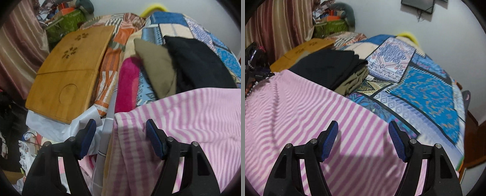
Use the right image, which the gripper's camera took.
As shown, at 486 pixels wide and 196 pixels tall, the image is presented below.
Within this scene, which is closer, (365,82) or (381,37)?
(365,82)

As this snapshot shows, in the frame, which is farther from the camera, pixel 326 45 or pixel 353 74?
pixel 326 45

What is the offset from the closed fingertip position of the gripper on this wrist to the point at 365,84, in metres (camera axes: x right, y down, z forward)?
(0.006, -0.079, 0.122)

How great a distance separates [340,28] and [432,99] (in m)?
1.599

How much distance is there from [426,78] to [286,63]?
853 mm

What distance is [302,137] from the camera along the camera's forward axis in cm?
12.5

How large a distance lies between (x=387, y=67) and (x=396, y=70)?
0.136 feet

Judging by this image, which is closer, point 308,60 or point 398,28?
point 308,60

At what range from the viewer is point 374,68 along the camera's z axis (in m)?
0.361

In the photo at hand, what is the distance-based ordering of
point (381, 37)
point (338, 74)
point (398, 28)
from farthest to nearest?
point (398, 28) > point (381, 37) > point (338, 74)

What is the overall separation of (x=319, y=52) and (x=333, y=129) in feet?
1.222

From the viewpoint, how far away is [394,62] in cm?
38.0

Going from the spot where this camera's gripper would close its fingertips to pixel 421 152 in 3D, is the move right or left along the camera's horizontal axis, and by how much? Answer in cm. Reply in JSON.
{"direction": "right", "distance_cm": 4.7}

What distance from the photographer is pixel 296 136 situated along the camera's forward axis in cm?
12.5

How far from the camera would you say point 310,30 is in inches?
42.25

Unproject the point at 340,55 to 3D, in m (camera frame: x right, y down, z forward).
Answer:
(-0.084, -0.170, 0.317)

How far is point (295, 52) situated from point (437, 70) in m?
0.990

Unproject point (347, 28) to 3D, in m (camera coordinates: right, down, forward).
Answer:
(-0.269, -1.251, 1.264)

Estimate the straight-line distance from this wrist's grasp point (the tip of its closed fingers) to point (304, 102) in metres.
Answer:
0.139

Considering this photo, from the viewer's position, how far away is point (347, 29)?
1.281 meters

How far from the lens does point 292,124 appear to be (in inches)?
5.46

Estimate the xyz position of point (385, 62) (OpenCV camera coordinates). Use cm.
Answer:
(10.3, -16.6, 38.2)

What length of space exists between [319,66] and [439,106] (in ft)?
1.329

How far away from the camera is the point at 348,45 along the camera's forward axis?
50.3 cm

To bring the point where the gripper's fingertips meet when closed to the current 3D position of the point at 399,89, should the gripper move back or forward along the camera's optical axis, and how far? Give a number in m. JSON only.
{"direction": "forward", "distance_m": 0.113}

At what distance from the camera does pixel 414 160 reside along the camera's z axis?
48 millimetres

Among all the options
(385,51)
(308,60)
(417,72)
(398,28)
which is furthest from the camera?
(398,28)
